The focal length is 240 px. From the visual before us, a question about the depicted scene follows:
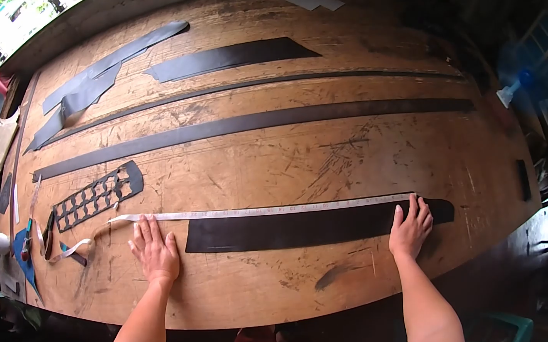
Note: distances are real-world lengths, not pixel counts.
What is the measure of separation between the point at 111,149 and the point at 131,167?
0.100 meters

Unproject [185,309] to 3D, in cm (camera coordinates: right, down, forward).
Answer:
(-20.3, 32.5, 45.7)

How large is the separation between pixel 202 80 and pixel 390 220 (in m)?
0.631

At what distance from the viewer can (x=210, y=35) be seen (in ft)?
2.310

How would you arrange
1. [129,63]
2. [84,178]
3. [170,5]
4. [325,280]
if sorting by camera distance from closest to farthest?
[325,280], [84,178], [129,63], [170,5]

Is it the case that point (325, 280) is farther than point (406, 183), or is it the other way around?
point (406, 183)

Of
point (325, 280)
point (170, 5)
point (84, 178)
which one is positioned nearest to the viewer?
point (325, 280)

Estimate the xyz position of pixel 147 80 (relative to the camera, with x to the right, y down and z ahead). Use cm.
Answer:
(-39.7, -29.9, 64.4)

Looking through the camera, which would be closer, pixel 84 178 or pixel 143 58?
pixel 84 178

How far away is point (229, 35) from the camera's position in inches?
27.52

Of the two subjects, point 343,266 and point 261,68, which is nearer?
point 343,266

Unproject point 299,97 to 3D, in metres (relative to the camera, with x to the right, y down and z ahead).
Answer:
(0.071, -0.202, 0.624)

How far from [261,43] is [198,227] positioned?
58.5 centimetres

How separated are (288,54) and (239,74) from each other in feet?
0.548

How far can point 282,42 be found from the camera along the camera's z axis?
0.688 meters

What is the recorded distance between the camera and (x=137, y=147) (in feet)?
1.875

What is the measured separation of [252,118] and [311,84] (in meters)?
0.200

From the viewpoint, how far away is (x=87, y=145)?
1.891ft

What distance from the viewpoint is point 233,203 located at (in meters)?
0.534

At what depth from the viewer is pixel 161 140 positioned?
57.8cm

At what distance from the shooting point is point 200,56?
67.1 cm

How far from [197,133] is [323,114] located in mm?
335

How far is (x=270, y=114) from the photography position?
2.004ft
